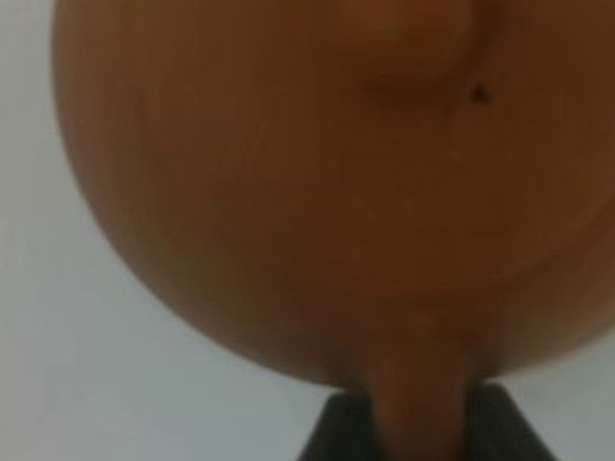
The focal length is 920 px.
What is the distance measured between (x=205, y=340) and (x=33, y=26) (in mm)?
70

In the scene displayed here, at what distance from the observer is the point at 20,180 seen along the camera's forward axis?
18.9 cm

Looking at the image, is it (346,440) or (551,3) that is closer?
(346,440)

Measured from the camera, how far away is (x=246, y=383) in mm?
185

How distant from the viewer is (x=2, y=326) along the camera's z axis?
193mm

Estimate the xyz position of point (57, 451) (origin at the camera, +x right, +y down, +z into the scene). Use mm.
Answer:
(-50, 44, 194)

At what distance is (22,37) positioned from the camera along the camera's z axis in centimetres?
18.5

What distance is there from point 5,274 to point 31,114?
0.106 ft

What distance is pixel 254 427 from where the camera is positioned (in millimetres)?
186

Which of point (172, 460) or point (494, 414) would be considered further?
point (172, 460)

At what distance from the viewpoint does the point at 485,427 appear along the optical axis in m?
0.10

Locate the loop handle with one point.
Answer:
(422, 454)

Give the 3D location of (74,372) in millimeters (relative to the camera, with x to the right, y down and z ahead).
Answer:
(-46, 28, 192)

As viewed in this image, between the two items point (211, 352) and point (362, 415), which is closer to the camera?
point (362, 415)

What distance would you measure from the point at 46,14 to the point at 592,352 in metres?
0.12

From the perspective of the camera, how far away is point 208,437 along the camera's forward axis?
18.8 cm

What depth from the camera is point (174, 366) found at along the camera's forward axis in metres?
0.19
